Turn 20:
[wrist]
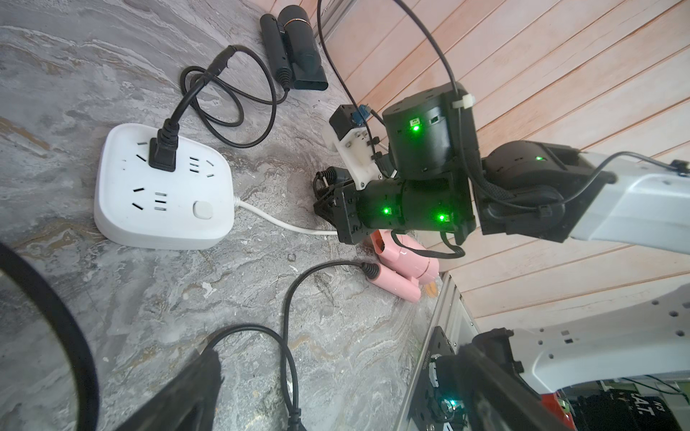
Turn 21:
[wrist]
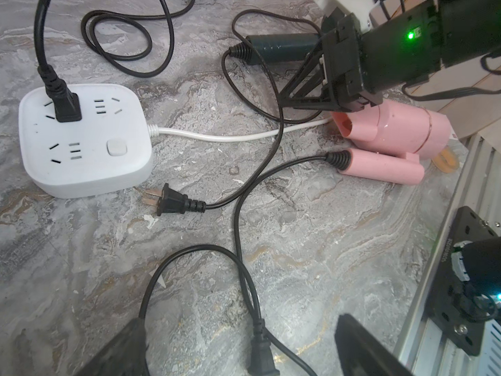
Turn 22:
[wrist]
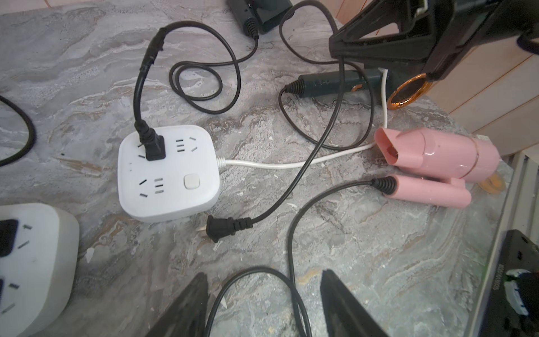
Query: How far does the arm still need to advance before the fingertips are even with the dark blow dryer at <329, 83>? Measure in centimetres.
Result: 27.6 centimetres.
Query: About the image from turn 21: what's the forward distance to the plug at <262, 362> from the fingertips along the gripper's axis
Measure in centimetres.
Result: 4.2 centimetres.
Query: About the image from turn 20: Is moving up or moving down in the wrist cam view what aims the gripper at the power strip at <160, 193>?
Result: Up.
